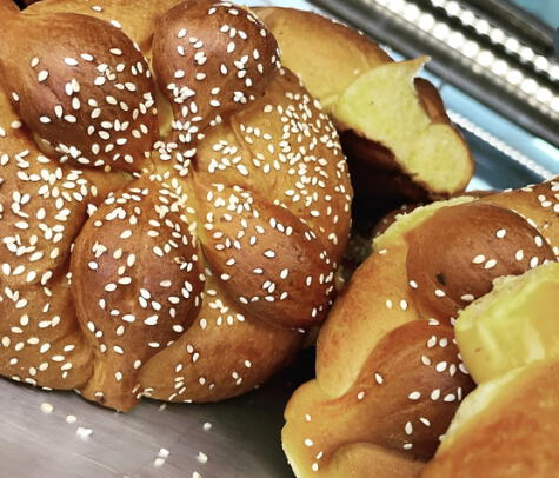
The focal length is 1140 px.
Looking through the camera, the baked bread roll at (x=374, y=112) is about 36 centimetres away.
